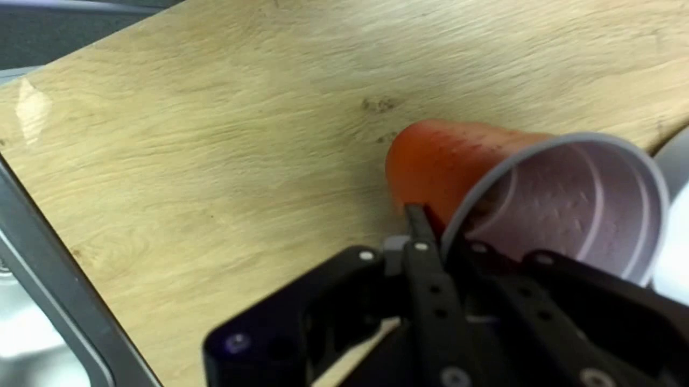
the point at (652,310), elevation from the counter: 23 centimeters
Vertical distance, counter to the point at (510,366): 25 centimeters
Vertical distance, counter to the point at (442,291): 23 centimeters
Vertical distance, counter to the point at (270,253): 0 centimeters
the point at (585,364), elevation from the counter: 25 centimeters
